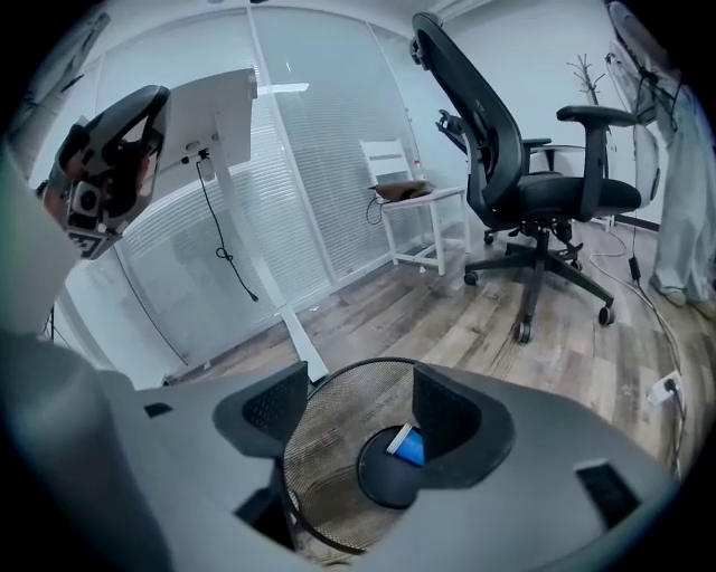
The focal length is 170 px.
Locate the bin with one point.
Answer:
(324, 447)

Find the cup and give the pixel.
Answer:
(410, 445)

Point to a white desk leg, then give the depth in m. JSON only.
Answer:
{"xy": [241, 212], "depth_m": 0.460}

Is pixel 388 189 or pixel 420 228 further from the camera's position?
pixel 420 228

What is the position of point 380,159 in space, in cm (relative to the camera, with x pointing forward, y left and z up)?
(94.2, -14.2, 78.6)

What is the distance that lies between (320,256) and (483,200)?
0.859 meters

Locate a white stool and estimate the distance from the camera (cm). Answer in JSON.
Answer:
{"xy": [414, 212], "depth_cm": 134.4}

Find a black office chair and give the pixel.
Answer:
[526, 169]

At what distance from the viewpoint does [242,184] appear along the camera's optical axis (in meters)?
0.690

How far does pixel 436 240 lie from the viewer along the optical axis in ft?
2.629

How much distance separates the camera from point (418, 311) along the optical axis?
2.253ft

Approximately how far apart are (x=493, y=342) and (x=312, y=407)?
1.960ft

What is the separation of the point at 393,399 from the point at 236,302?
0.879m

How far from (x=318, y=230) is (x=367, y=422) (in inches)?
36.70

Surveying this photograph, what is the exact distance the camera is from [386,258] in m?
1.264

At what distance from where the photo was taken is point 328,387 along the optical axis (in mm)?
481

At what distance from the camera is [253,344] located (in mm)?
771

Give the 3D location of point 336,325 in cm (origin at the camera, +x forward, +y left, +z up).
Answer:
(76.5, 10.6, -21.0)

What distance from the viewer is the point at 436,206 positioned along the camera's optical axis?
718 millimetres

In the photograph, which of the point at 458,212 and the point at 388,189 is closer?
the point at 388,189

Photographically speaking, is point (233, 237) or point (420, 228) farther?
point (420, 228)

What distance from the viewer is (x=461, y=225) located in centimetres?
163.0
